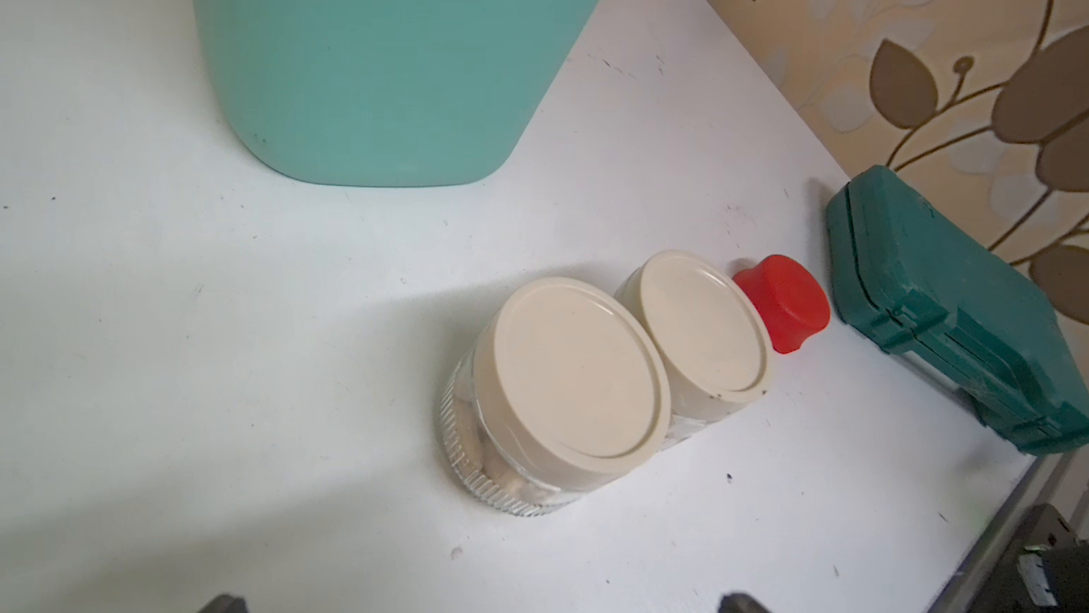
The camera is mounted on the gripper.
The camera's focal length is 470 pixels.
The jar seen at 553,412 — how wide is it in reality? Give it in centimetres.
=> About 7.0 centimetres.
how long is the thing, the jar seen at 553,412
Give it in centimetres.
=> It comes to about 9.9 centimetres.
What depth would a depth sensor at the camera report for the red lid? Give it in centimetres.
=> Somewhere near 34.9 centimetres.
